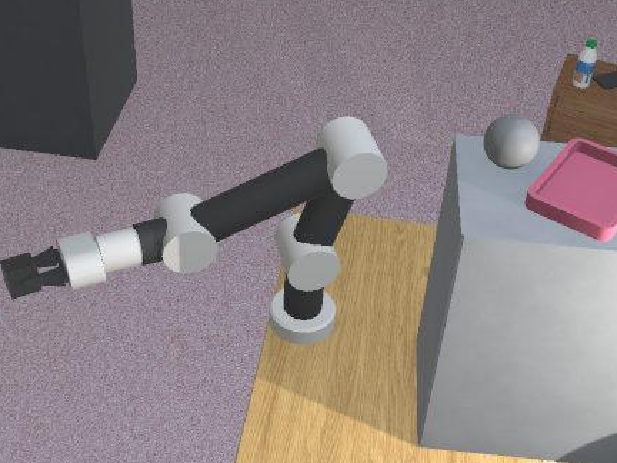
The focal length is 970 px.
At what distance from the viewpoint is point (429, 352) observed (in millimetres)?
1324

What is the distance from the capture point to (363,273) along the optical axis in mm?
1622

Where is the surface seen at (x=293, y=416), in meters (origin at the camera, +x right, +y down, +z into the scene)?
(-0.022, 0.265, 1.393)

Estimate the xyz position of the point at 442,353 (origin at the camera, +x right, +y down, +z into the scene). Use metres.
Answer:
(0.169, 0.154, 1.234)

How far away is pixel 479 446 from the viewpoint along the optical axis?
1.35 m

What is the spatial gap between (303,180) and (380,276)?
35.4 cm

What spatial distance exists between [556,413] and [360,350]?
32.3 centimetres

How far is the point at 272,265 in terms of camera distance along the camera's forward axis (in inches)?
113.75

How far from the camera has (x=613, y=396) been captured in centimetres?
126.2

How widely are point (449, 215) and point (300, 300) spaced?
0.32 meters

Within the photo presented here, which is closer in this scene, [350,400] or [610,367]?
[610,367]

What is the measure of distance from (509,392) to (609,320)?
17.4cm

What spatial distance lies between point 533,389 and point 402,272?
41.2 centimetres

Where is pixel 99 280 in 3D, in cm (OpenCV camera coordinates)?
(-28.6, 6.7, 131.7)

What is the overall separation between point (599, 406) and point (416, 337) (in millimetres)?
327

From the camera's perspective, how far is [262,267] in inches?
113.29

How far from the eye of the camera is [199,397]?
2.50 metres

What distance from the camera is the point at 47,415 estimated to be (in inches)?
95.83

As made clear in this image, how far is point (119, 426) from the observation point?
242.1 cm
